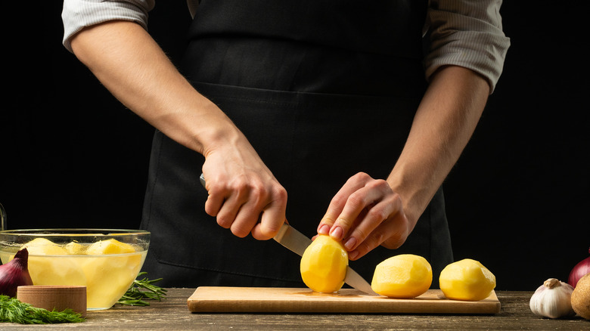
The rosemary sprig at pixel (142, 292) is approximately 0.04 metres in width.
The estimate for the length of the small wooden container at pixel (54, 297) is 0.08 metres.
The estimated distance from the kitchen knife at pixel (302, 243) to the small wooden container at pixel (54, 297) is 0.37 metres.
